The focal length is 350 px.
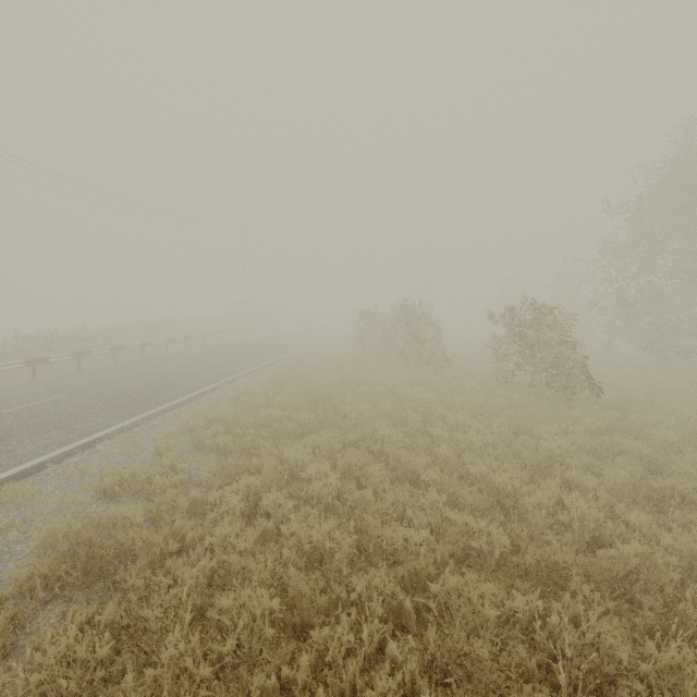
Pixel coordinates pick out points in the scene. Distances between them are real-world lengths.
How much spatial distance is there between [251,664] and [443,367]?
14807mm

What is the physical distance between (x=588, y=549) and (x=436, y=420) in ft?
13.7

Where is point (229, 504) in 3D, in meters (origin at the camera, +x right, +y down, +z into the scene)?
(-1.97, 2.58, 5.75)

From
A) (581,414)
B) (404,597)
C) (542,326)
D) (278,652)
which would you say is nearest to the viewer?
(278,652)

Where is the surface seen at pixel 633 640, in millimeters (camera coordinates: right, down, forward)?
(3111, 3194, 3807)

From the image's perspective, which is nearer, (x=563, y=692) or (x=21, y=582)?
(x=563, y=692)

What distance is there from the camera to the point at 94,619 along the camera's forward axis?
3928 mm

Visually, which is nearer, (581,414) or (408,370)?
(581,414)

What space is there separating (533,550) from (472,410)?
645 centimetres

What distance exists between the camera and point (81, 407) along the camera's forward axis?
10.2m

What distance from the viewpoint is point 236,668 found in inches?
137

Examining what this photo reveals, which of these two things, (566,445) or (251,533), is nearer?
(251,533)

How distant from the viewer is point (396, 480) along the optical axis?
21.6 feet

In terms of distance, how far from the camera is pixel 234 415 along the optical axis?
8.73 metres

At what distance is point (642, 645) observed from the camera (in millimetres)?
3510

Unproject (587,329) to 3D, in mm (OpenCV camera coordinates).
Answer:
(17802, -1419, 25953)

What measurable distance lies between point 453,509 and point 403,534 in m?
1.18

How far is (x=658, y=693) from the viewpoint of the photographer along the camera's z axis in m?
3.09

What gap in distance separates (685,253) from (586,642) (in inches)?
833

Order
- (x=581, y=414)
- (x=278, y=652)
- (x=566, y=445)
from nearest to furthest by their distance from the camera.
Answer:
(x=278, y=652) → (x=566, y=445) → (x=581, y=414)

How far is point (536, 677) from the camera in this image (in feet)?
11.0

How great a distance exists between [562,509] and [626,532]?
101 centimetres
